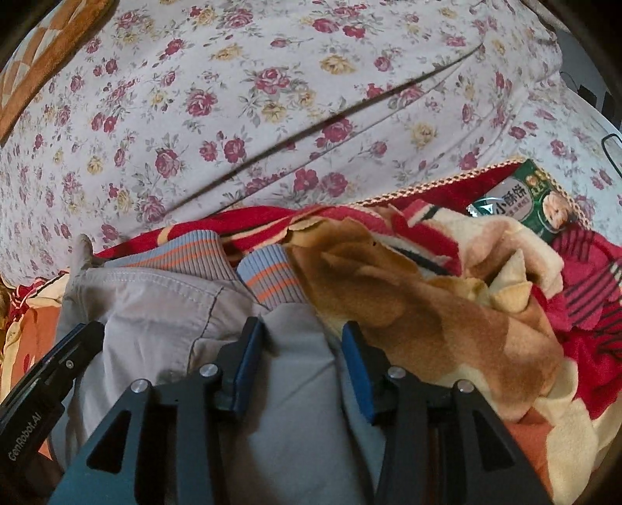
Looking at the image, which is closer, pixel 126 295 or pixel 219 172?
pixel 126 295

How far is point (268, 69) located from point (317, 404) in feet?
0.765

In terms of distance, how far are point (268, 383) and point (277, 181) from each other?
0.521 ft

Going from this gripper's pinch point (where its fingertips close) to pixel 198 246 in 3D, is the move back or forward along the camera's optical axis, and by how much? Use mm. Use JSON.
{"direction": "forward", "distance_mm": 20}

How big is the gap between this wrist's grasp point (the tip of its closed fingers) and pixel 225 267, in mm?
61

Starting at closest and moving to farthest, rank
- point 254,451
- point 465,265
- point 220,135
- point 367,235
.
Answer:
point 254,451 < point 465,265 < point 367,235 < point 220,135

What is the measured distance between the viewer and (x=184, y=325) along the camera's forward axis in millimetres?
104

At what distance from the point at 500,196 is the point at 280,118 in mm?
192

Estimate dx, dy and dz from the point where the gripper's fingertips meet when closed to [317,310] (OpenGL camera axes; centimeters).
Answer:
(0.8, 1.1, -0.3)

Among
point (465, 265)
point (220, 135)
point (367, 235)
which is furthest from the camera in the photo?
point (220, 135)

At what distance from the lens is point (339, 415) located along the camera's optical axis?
77mm

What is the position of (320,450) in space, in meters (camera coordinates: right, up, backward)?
(0.007, -0.064, -0.064)

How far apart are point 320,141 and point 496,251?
0.152 meters

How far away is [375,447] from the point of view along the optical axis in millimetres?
64

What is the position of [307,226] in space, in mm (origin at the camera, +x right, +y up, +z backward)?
(5, 26, -160)

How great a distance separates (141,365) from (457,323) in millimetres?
149

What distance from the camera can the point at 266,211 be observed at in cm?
18.7

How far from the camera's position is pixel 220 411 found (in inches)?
2.47

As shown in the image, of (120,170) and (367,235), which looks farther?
(120,170)

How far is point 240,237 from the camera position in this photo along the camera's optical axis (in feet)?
0.590

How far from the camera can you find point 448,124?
16.3 cm

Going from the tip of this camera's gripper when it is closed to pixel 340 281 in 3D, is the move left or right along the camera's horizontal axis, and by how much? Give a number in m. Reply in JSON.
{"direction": "right", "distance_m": 0.022}

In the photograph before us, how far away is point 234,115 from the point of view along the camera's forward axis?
0.163 meters

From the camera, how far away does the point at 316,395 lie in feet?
0.269

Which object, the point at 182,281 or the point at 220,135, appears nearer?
the point at 182,281

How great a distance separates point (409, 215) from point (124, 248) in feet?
0.888

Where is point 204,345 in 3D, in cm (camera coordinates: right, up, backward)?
(-4.5, -3.7, -10.0)
